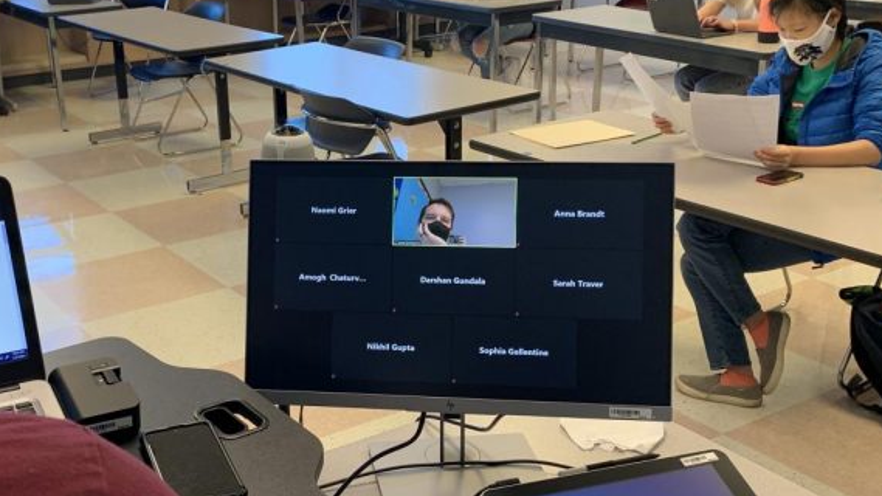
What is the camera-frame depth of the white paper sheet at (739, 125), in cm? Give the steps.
Edges: (689, 129), (778, 129)
Real size across the view ≈ 24.6 cm
Apparent size = 778 − 689 = 89 px
Focal length ≈ 1040 px
Distance from the camera = focal length × real size ÷ apparent size = 1040 × 24.6 ÷ 89 = 287.5 cm
